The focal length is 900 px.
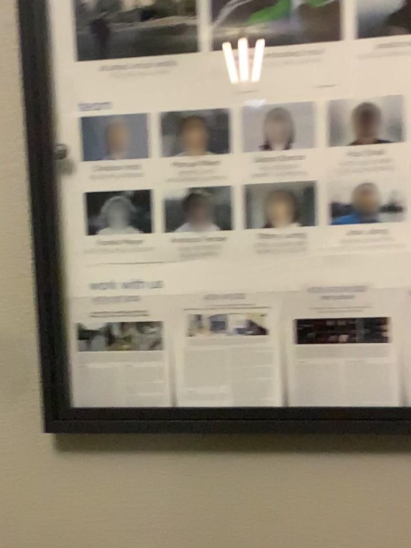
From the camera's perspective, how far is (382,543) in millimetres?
1803

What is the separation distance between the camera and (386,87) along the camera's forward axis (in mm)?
1705

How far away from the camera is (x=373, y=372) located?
175 cm

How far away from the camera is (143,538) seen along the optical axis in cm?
185

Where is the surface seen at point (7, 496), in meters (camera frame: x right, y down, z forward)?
(-0.42, 0.47, 1.87)

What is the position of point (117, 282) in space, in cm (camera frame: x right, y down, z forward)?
(-18, 2, 180)

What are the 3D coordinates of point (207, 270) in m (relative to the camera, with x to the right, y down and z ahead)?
(0.00, -0.01, 1.78)

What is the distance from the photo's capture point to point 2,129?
179 cm

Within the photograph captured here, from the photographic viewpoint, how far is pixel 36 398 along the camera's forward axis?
1839mm

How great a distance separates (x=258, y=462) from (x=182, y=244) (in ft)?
1.51

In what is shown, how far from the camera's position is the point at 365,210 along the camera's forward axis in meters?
1.73

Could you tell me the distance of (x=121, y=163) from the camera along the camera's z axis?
5.81ft

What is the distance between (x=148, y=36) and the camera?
1.74 m
